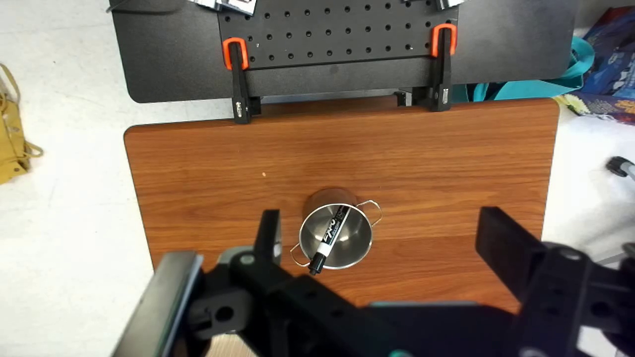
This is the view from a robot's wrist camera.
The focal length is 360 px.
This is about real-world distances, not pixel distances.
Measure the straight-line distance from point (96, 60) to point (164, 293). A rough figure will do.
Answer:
~132 cm
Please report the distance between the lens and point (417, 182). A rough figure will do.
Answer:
~52 cm
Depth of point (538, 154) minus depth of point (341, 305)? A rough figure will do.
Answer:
~42 cm
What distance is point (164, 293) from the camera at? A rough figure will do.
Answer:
~9 cm
